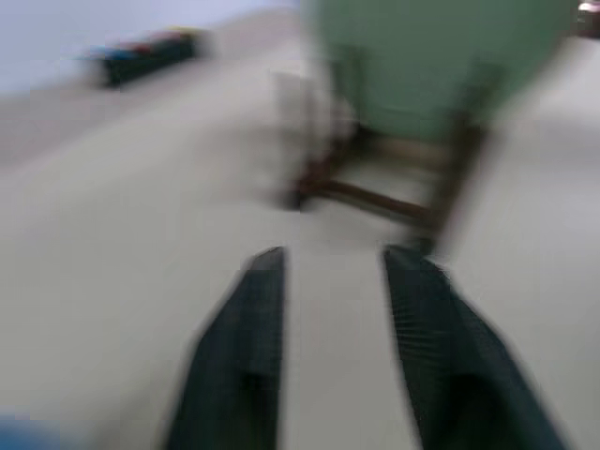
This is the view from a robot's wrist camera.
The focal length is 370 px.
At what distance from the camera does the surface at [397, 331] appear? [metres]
~0.083 m
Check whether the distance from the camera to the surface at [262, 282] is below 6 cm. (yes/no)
no
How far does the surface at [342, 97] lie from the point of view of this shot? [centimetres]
~32.5 cm
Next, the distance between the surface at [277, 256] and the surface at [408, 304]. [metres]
~0.032 m
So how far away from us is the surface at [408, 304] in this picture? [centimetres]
~7.7 cm
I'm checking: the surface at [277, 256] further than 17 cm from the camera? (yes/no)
no
